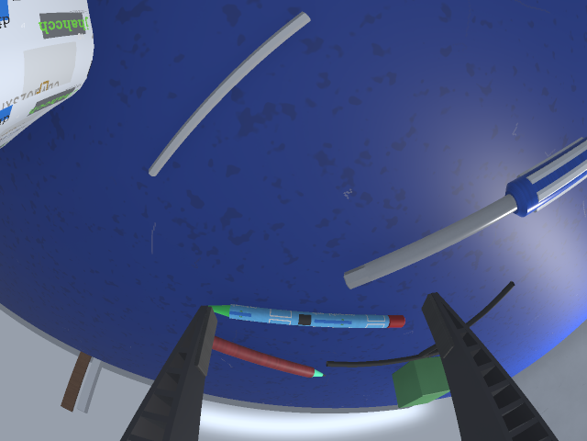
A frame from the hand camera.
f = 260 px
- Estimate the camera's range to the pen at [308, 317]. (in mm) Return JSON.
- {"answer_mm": 134}
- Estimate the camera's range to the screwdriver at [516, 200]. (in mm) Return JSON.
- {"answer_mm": 80}
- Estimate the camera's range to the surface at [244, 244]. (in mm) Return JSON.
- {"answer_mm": 109}
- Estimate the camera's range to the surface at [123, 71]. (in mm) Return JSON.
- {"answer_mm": 64}
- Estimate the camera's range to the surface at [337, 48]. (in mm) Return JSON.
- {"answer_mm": 64}
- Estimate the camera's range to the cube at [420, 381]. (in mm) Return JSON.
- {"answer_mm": 175}
